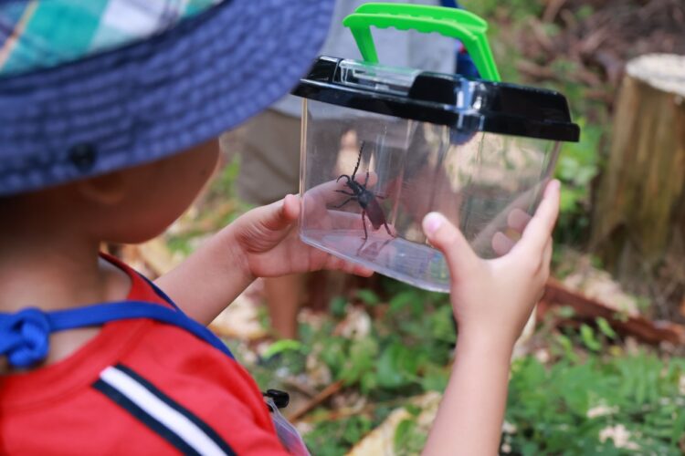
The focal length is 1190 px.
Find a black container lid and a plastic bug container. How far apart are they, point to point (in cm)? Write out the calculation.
Black container lid: at (440, 100), depth: about 71.8 cm
Plastic bug container: at (419, 161), depth: about 78.5 cm
Difference across the image: about 3.4 cm
Depth difference = 78.5 - 71.8 = 6.7 cm
Total distance = sqrt(difference across the image^2 + depth difference^2) = sqrt(3.4^2 + 6.7^2) = 7.5 cm
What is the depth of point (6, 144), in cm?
61.1
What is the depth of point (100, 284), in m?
0.718
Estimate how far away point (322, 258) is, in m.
0.882
